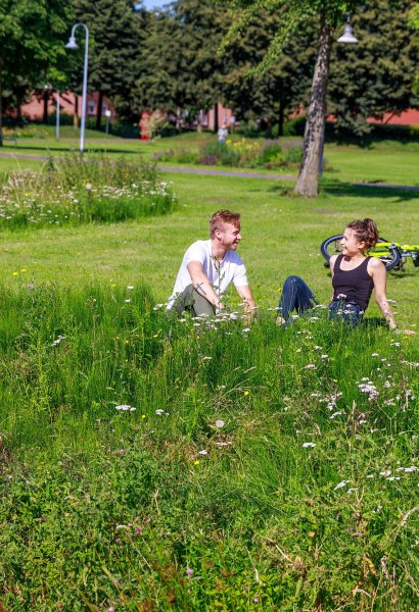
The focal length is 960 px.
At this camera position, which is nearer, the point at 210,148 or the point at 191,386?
the point at 191,386

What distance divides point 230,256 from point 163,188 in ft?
35.6

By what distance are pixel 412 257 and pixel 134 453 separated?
854 cm

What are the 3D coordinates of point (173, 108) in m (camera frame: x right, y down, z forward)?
(-2.93, -15.96, 77.69)

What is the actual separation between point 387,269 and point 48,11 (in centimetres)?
4062

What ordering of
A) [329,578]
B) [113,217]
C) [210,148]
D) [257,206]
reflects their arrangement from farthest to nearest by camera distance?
[210,148] → [257,206] → [113,217] → [329,578]

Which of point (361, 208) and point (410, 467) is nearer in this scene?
point (410, 467)

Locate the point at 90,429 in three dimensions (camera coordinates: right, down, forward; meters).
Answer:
(-0.67, 0.69, 5.38)

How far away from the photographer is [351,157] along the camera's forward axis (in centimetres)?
5516

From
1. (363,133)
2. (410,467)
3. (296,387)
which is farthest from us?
(363,133)

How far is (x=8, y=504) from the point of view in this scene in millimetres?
4109

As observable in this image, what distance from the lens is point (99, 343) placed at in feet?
20.7

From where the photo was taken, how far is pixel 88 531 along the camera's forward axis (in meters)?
3.95

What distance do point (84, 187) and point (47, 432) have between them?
11.6 meters

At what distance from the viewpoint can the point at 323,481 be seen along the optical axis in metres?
4.52

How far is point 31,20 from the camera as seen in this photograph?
47.1 m

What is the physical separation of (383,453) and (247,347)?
1.81m

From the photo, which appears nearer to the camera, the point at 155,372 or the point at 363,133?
the point at 155,372

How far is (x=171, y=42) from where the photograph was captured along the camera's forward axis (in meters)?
74.6

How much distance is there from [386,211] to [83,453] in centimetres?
1658

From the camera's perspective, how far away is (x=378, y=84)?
6738 centimetres

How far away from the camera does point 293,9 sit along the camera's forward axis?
67.1ft

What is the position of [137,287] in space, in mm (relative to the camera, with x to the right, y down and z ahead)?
(-546, -143, 7293)
